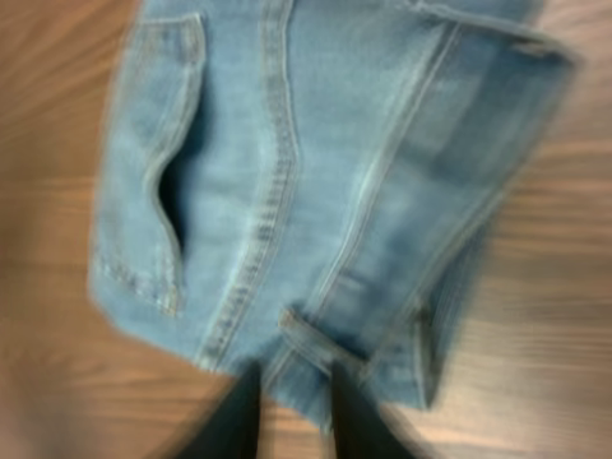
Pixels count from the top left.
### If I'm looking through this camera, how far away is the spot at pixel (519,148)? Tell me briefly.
It's roughly 198 mm from the lens.

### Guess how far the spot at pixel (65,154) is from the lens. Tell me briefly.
322 mm or so.

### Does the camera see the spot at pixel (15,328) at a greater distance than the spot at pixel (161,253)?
yes

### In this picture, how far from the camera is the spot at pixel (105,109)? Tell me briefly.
294 mm from the camera.

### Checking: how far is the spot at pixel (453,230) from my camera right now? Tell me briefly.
I'd estimate 218 mm.

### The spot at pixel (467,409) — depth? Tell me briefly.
Close to 239 mm.

